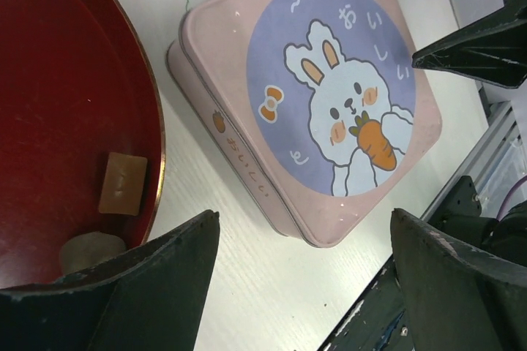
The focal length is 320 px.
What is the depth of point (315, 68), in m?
0.227
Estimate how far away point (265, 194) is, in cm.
23.7
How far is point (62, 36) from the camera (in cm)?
18.5
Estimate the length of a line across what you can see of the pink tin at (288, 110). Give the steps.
Real span ≈ 18.8 cm
Opposite edges: (223, 153), (408, 32)
Apparent span = √((408 − 223)² + (153 − 32)²) = 221 px
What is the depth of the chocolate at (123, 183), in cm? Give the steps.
Real span ≈ 3.5 cm
Opposite edges: (118, 213), (128, 155)
Apparent span = √((128 − 118)² + (213 − 155)²) = 59 px
Distance from the camera = focal length × real span / apparent span = 320 × 3.5 / 59 = 19.0 cm
